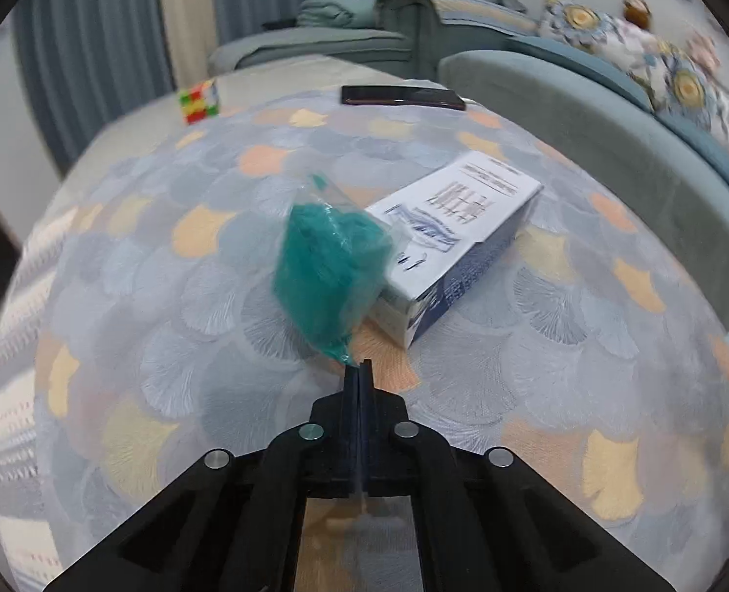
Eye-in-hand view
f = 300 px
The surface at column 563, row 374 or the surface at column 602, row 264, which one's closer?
the surface at column 563, row 374

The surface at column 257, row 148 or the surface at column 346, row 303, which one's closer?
the surface at column 346, row 303

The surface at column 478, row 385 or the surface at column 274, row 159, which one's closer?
the surface at column 478, row 385

